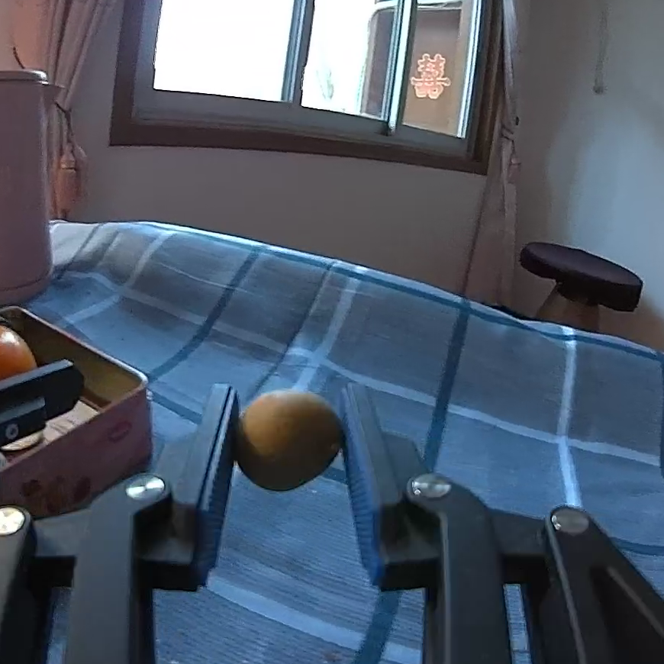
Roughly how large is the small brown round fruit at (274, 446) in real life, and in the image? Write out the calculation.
Actual size ≈ 2.6 cm
Edges: (243, 471), (328, 404)
Size in pixels = √((328 − 243)² + (471 − 404)²) = 108 px
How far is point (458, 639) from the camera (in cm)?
4.3
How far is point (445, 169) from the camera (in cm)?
202.6
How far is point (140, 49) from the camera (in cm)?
107.9
